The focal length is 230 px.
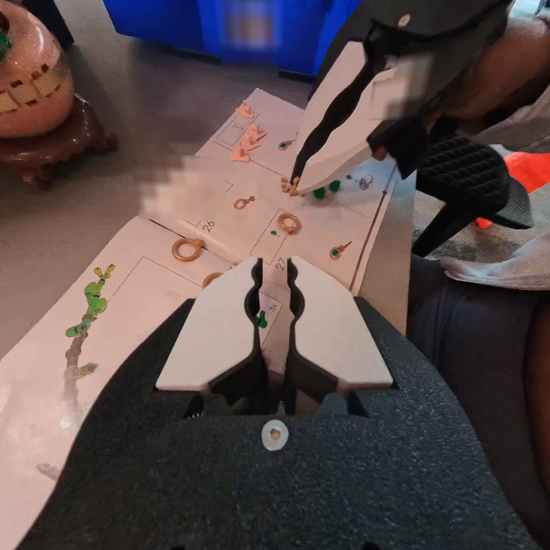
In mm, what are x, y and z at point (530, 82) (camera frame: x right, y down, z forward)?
(169, -127, 153)

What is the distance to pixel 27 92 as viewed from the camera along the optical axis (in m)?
0.13

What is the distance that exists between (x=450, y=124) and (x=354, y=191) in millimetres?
86

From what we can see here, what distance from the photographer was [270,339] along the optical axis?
157 mm

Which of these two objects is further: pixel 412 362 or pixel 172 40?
pixel 172 40

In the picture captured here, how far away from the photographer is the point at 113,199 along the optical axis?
17.9 cm

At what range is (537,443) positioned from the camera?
0.624 ft

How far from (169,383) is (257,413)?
94 millimetres

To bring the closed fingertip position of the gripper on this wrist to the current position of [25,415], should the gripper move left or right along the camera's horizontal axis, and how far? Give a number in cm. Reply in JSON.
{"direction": "left", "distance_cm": 13.4}

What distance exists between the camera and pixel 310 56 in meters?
0.24

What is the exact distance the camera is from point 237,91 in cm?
24.6

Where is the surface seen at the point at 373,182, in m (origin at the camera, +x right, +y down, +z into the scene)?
(0.097, -0.090, 0.226)

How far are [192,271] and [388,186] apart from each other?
0.656 ft

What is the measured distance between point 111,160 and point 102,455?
21.9cm

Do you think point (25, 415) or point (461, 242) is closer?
point (25, 415)

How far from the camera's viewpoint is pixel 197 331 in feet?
0.26

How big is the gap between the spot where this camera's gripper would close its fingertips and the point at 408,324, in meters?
0.24

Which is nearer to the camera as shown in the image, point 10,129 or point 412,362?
point 412,362

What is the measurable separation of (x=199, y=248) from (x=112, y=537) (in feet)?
0.49

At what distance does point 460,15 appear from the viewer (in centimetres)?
11.2

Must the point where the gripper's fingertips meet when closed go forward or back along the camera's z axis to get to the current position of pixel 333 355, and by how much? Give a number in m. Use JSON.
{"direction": "back", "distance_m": 0.073}

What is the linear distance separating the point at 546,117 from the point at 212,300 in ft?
0.83

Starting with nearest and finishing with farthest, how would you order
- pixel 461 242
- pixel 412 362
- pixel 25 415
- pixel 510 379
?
pixel 412 362 < pixel 25 415 < pixel 510 379 < pixel 461 242

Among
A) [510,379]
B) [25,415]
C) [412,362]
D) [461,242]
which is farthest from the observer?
[461,242]

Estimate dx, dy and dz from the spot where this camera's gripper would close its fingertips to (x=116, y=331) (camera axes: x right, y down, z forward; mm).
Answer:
(-100, 44, 2)

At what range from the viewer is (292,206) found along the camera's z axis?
20.1 centimetres

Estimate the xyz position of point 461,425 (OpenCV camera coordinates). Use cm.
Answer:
(4.4, 3.5, 5.4)
